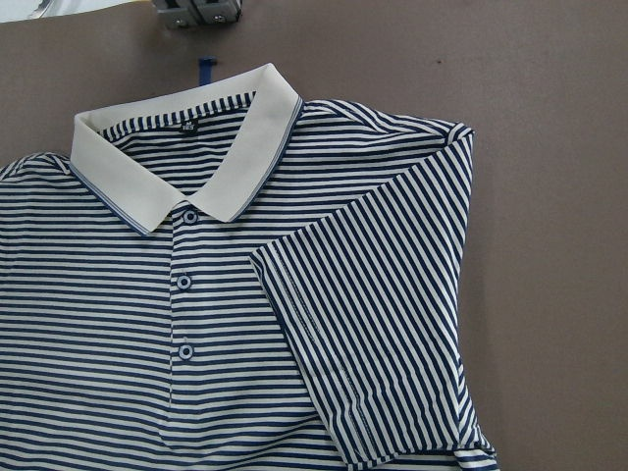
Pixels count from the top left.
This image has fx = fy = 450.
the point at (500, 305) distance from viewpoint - 0.306 meters
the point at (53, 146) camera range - 0.385 meters
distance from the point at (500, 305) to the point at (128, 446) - 0.276 meters
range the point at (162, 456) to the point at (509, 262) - 0.274 meters
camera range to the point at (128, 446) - 0.318 meters
